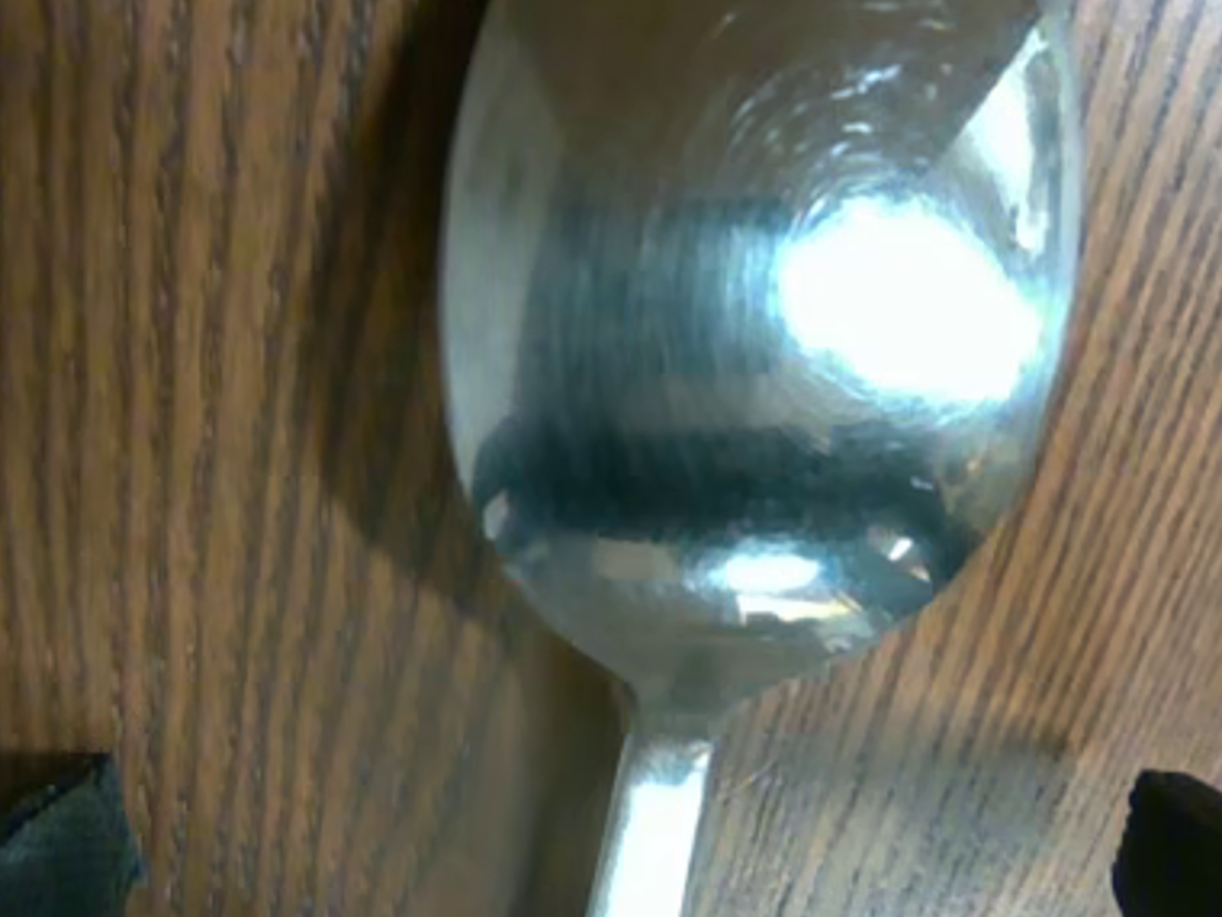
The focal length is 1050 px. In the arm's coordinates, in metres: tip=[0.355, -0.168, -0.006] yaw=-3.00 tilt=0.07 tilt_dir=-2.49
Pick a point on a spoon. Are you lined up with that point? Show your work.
Spoon: at (763, 185)
Spot straight below the gripper: (610, 796)
Gap right in the image ≈ 0.009 m
Gap up in the image ≈ 0.057 m
Image right, in the arm's axes = (cos(yaw), sin(yaw)) = (cos(-3.00), sin(-3.00)) = (-0.990, -0.141)
Image up, in the arm's axes = (-sin(yaw), cos(yaw)) = (0.141, -0.990)
Move = gap right × image right + gap up × image up = 0.009 × (-0.990, -0.141) + 0.057 × (0.141, -0.990) = (-0.001, -0.058) m
New position = tip + move = (0.355, -0.168) + (-0.001, -0.058) = (0.354, -0.226) m
Length of the move = √((-0.001)² + (-0.058)²) = 0.058 m
Lined up (within 0.02 m)? 0.058 ≥ 0.02, so no
